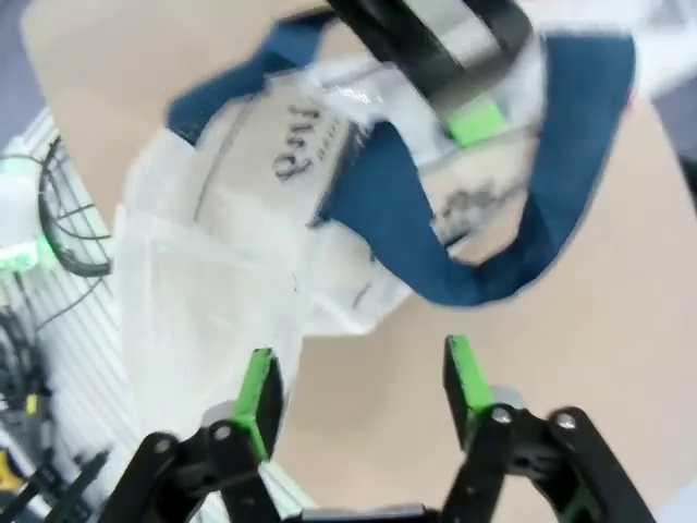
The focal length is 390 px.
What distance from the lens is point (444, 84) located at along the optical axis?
0.376 feet

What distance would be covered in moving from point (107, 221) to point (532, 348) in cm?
48.0

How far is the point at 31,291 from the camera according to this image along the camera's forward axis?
0.528 metres

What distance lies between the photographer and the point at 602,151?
0.146 meters

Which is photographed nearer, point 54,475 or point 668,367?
point 668,367

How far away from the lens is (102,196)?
1.215ft

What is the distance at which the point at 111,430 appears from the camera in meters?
0.567

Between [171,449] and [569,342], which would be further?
[569,342]

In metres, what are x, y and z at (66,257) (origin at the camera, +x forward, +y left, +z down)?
(0.516, 0.445, -0.017)

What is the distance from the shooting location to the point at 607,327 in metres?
0.386

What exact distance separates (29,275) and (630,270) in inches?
34.55

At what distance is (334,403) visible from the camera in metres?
0.405

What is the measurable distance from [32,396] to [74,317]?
0.638 ft

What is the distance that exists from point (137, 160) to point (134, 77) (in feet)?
0.311

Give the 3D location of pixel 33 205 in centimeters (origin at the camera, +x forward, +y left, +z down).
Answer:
(49.0, 51.0, -10.2)

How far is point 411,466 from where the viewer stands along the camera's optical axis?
0.418m

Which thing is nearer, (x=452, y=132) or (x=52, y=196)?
(x=452, y=132)

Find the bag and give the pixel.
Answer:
(218, 272)
